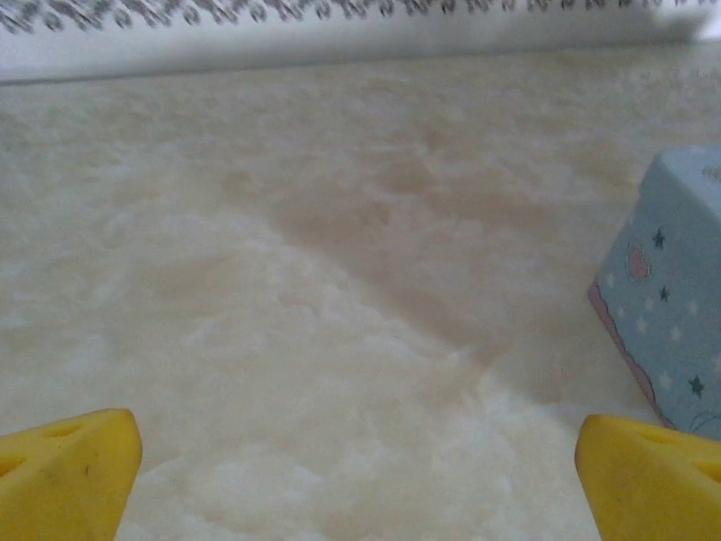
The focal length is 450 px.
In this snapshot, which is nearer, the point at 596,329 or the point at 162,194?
the point at 596,329

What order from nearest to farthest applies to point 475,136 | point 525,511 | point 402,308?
1. point 525,511
2. point 402,308
3. point 475,136

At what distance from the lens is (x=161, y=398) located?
0.587 ft

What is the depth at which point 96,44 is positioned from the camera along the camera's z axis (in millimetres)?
402

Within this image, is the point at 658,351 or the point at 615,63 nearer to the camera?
the point at 658,351

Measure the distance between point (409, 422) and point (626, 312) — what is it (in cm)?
10.4

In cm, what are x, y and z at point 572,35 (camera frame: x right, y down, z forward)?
(22.6, -24.5, 45.1)

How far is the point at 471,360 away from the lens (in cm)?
19.1

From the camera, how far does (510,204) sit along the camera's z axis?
26.8 cm

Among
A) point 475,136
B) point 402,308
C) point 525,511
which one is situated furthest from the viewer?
point 475,136

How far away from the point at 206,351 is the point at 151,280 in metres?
0.058

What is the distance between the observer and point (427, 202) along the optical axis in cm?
27.0

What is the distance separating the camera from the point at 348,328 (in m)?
0.204

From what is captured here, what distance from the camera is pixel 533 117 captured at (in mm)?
346

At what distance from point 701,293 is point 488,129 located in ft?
0.722

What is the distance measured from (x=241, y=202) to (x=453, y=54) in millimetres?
305

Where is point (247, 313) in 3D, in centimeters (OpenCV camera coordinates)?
(-5.0, 1.9, 21.0)

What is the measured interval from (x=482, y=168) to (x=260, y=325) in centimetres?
18.4

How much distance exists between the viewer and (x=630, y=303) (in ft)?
0.603

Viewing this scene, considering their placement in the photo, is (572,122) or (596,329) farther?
(572,122)

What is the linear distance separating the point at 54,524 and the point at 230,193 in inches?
8.97

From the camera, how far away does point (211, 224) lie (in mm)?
257

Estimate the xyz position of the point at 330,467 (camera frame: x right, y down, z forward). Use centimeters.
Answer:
(-0.8, 7.0, 16.0)
